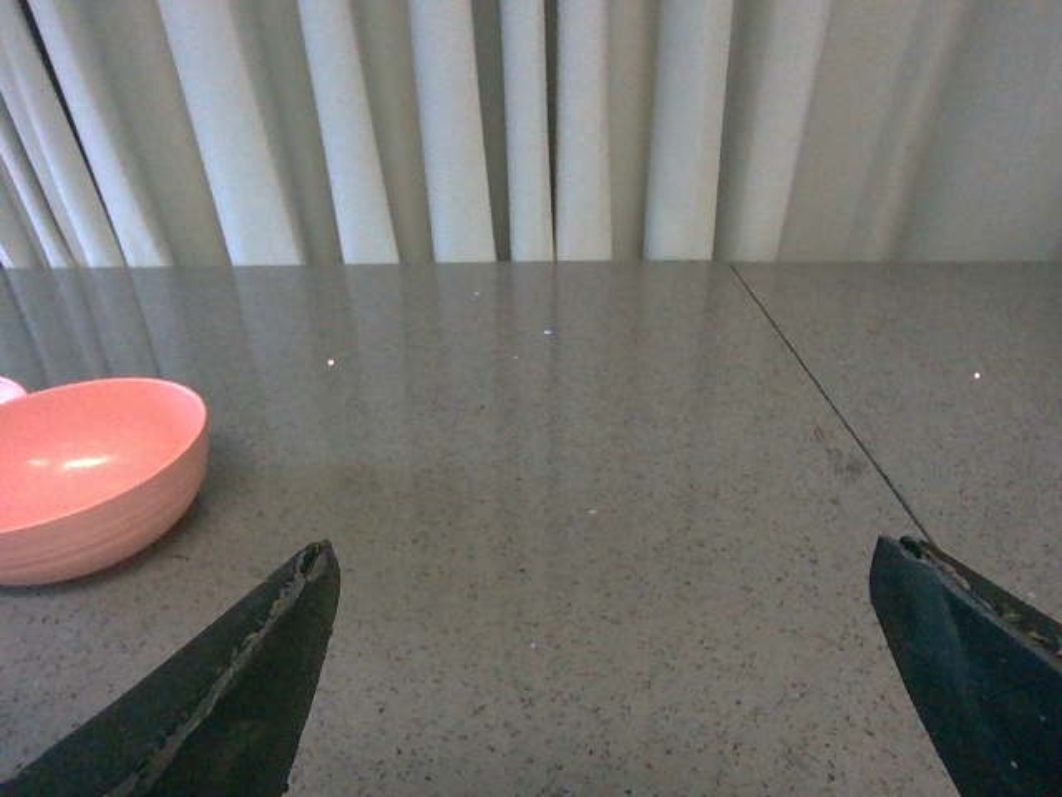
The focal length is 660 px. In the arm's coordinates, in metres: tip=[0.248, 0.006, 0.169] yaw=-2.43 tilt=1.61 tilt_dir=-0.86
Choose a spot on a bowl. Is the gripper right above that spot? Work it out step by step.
Bowl: at (83, 472)
Where the gripper would land: below the image
Offset right in the image ≈ -0.267 m
Offset up in the image ≈ 0.234 m
Image right, in the arm's axes = (cos(yaw), sin(yaw)) = (cos(-2.43), sin(-2.43)) = (-0.757, -0.653)
Image up, in the arm's axes = (-sin(yaw), cos(yaw)) = (0.653, -0.757)
Move = offset right × image right + offset up × image up = -0.267 × (-0.757, -0.653) + 0.234 × (0.653, -0.757) = (0.355, -0.003) m
Goal = tip + move = (0.248, 0.006) + (0.355, -0.003) = (0.603, 0.003) m
Length of the move = √(0.355² + (-0.003)²) = 0.355 m
Lined up (within 0.02 m)? 0.355 ≥ 0.02, so no
